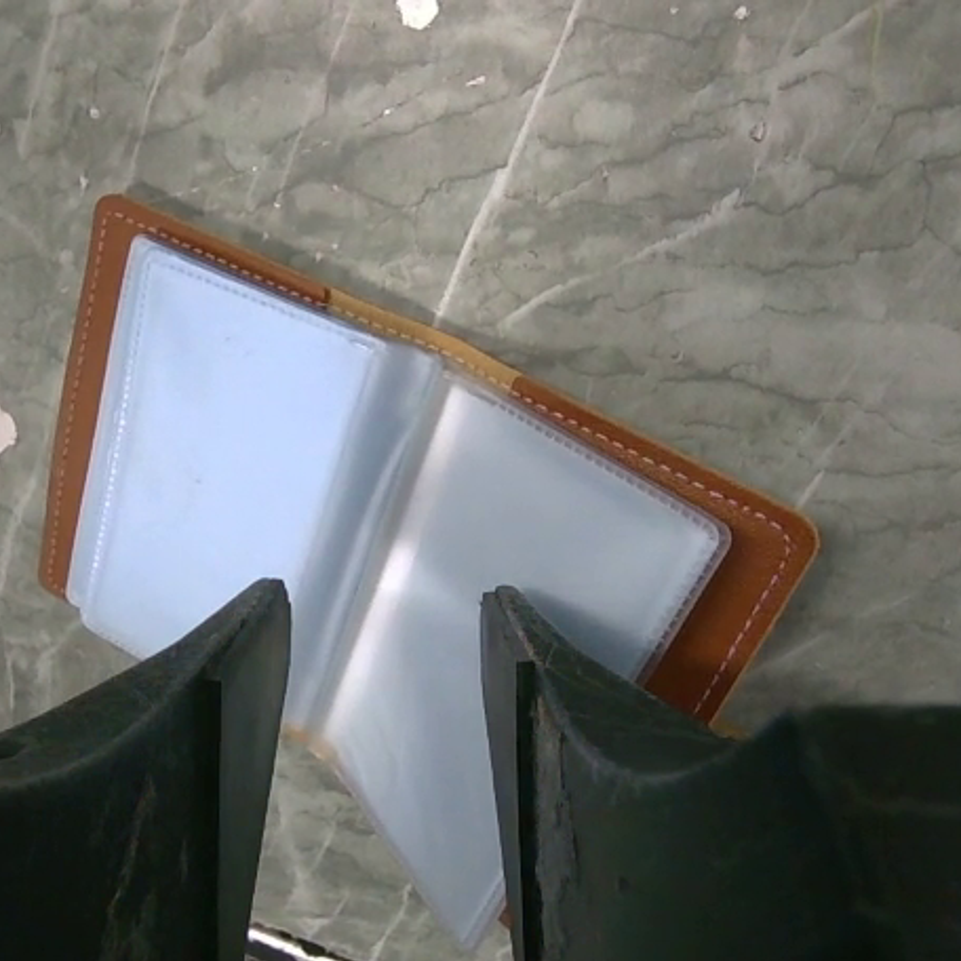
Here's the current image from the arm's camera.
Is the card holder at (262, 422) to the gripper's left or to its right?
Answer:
Left.
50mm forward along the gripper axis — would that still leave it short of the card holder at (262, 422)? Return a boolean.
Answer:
False
